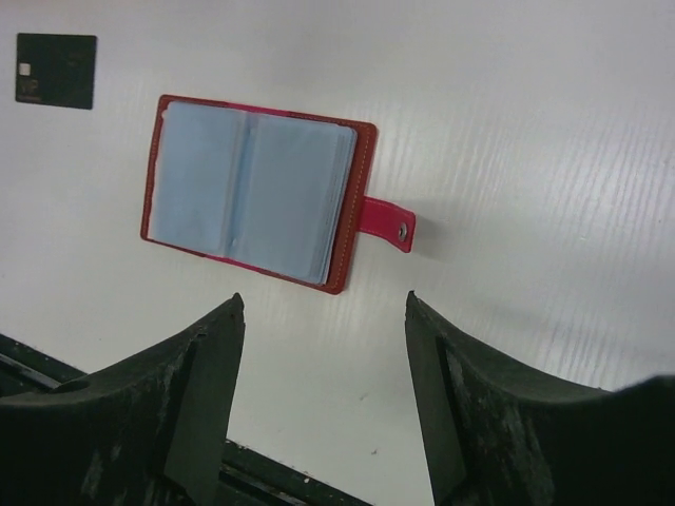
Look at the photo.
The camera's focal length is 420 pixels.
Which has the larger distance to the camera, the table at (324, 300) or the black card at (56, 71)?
black card
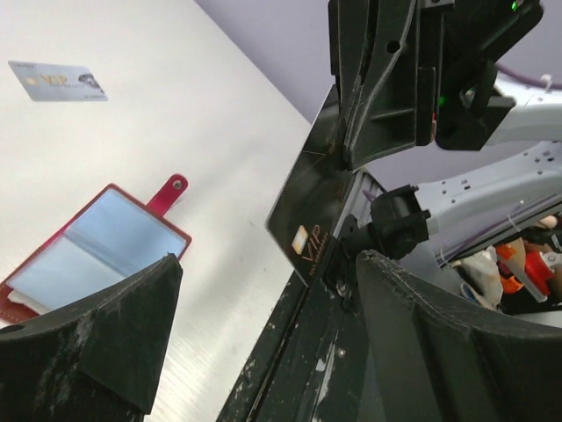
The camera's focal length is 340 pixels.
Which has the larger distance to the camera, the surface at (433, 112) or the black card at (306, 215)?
surface at (433, 112)
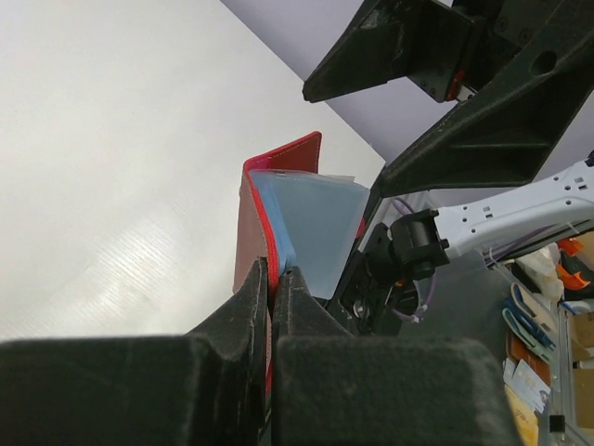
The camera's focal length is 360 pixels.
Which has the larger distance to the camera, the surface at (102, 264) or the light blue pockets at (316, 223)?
surface at (102, 264)
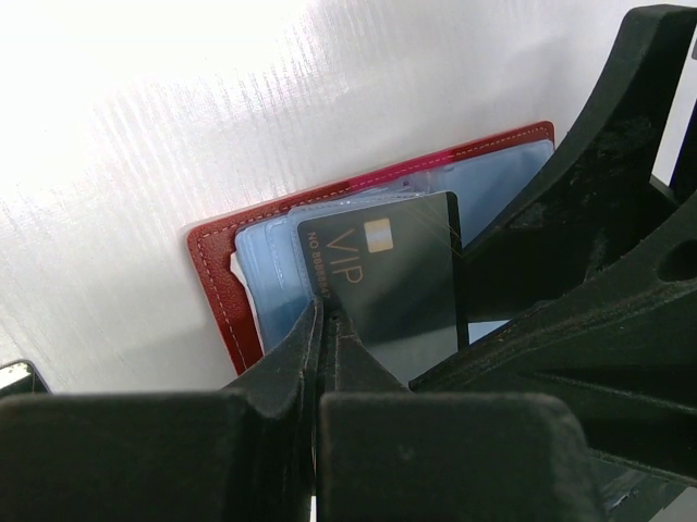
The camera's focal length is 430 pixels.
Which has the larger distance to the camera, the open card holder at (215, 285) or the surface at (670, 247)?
open card holder at (215, 285)
